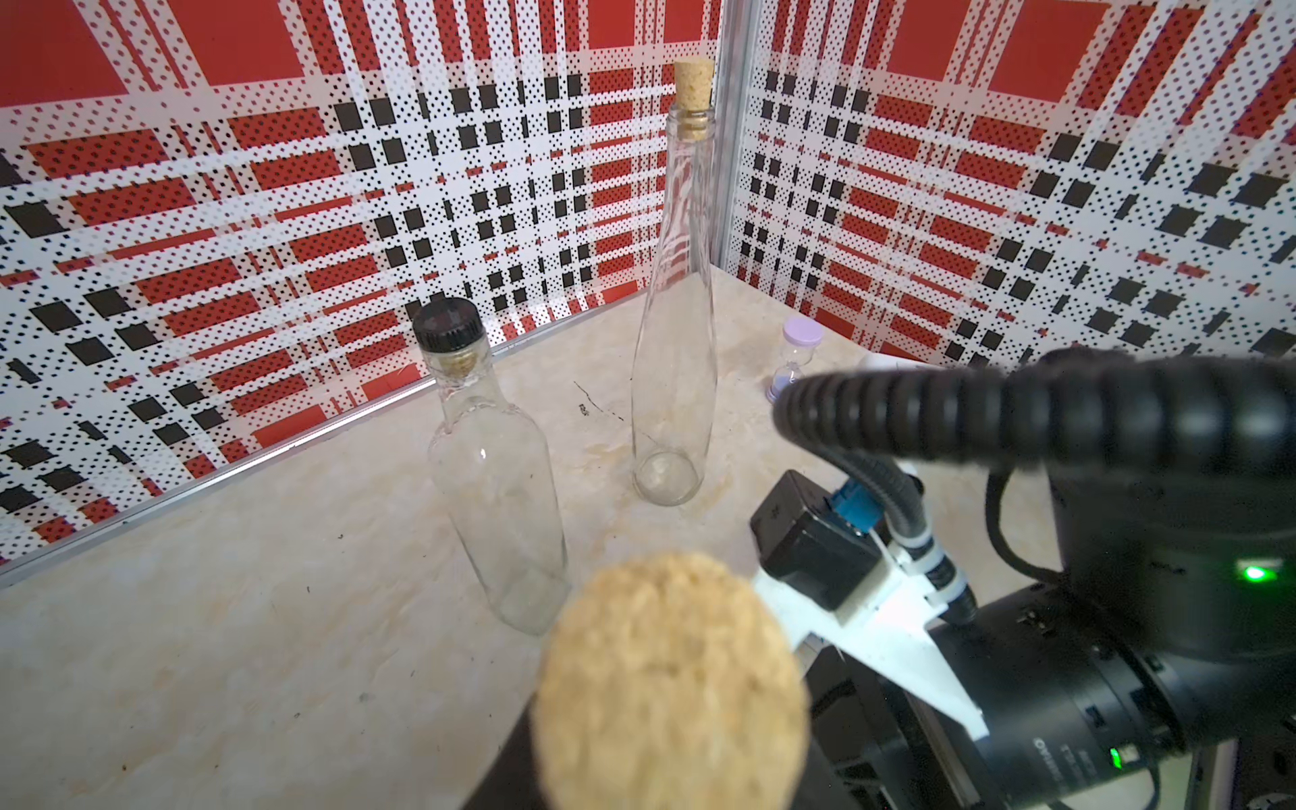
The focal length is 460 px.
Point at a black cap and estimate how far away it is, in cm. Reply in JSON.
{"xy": [447, 322], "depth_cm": 20.3}
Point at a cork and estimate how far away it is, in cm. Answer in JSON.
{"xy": [695, 69], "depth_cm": 24.4}
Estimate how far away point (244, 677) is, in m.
0.340
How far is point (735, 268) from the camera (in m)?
0.844
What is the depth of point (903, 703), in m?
0.164
